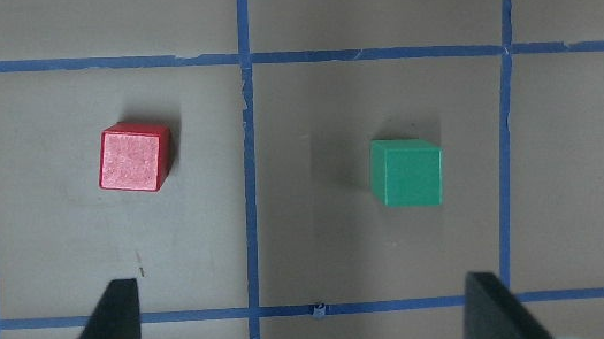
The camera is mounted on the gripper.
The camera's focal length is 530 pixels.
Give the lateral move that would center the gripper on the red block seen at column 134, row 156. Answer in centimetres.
11.4 left

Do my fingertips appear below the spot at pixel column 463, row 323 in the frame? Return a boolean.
False

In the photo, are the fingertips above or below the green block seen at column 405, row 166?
Below

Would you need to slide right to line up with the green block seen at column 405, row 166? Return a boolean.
True

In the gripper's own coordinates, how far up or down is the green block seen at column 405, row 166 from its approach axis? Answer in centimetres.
3.2 down

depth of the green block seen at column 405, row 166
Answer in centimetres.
44.8

